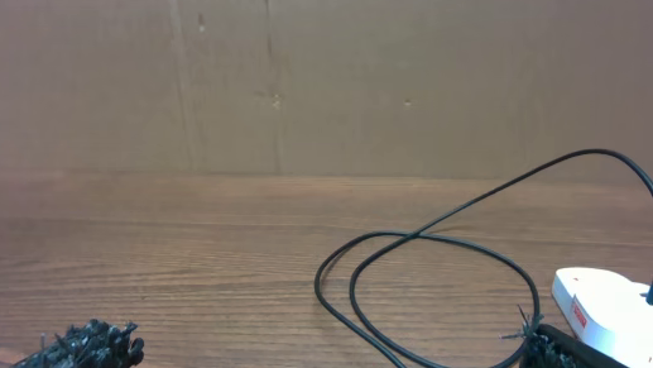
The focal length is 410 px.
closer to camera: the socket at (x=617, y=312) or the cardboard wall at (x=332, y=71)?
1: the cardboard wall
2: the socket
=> 2: the socket
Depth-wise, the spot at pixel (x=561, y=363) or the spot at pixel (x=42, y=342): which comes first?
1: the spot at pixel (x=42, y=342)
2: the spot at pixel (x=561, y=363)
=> 2: the spot at pixel (x=561, y=363)
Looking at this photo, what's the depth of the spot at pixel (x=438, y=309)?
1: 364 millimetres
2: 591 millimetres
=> 1: 364 millimetres
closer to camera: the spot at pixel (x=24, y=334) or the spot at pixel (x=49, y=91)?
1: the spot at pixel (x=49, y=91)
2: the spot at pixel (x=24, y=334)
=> 2: the spot at pixel (x=24, y=334)
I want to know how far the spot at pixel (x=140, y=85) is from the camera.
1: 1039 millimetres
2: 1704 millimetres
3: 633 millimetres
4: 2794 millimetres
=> 3: 633 millimetres
